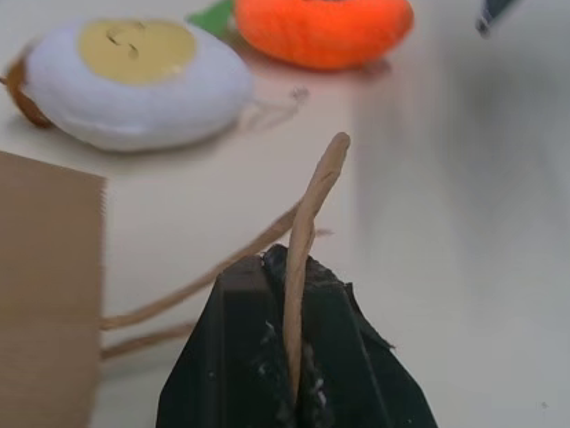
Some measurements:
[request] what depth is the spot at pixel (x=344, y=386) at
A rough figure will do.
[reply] Somewhere near 6 centimeters.
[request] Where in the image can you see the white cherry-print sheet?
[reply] I can't spot any white cherry-print sheet.
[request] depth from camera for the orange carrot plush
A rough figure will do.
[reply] I'd say 26 centimeters.
